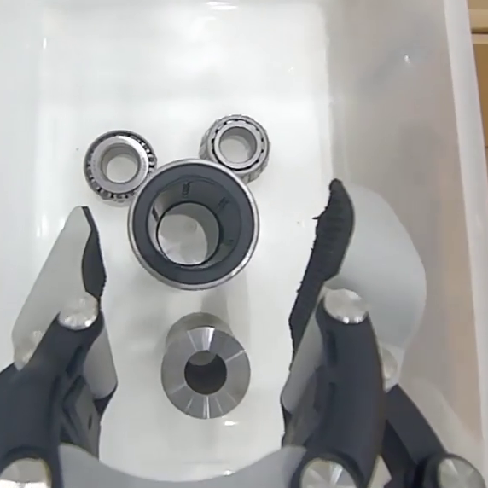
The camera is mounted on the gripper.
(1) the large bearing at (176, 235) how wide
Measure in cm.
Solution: 5.0
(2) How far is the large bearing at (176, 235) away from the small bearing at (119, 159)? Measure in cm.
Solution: 5.1
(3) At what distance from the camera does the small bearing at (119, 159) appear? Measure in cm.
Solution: 22.0
